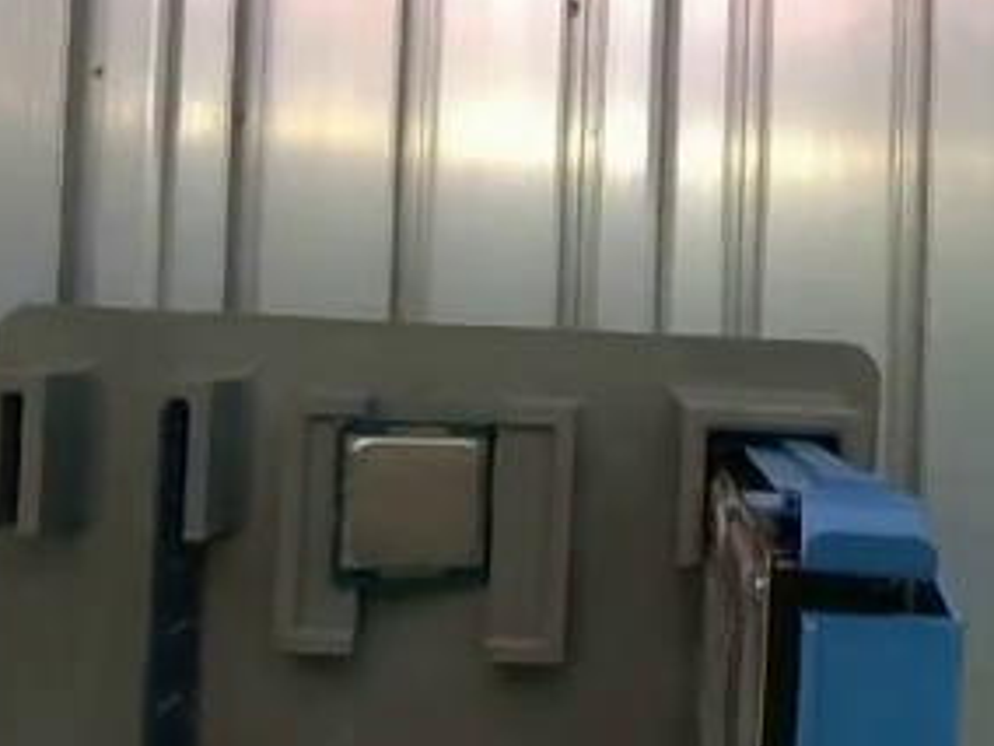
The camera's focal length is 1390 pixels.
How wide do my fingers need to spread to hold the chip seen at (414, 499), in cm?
3.2

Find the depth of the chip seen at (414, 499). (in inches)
12.3

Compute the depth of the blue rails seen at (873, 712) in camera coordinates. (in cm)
17.3

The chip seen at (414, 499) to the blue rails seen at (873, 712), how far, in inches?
6.4

